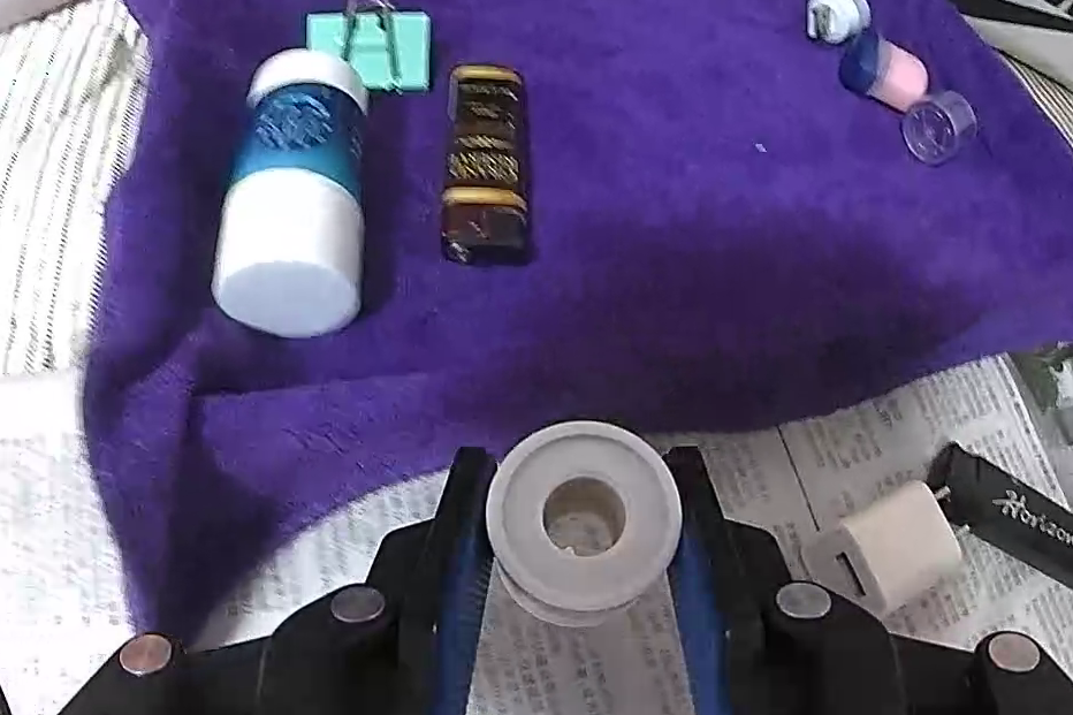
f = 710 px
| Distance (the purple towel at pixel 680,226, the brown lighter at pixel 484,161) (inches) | 2.5 |
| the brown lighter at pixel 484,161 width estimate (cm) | 2.5 |
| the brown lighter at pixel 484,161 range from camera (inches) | 8.1 |
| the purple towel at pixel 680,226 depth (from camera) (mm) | 217 |
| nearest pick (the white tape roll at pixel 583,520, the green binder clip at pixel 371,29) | white tape roll |
